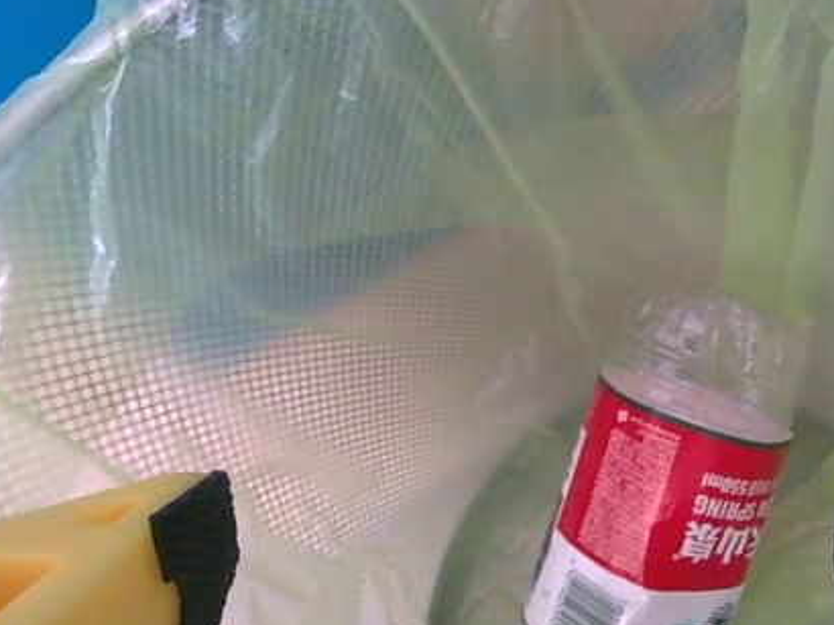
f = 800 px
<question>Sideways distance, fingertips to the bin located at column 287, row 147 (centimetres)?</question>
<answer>6.3 centimetres left</answer>
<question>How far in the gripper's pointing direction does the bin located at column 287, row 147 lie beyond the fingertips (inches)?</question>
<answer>4.8 inches</answer>
